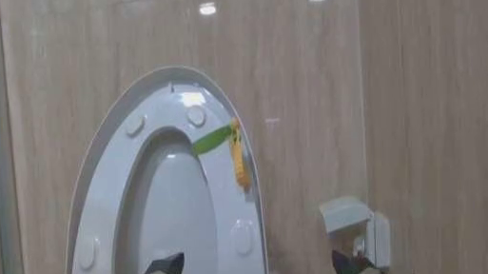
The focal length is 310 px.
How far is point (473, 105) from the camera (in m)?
0.416
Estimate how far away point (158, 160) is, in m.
0.652
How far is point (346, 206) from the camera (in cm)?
75.9
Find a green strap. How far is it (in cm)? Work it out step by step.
Location: (216, 138)
Endpoints: (194, 151), (231, 129)
Size in the image = √((231 - 194)² + (151 - 129)²) = 43 px
Real size ≈ 8.2 cm
Depth = focal length · real size / size in the image = 310 · 8.2 / 43 = 59.1 cm
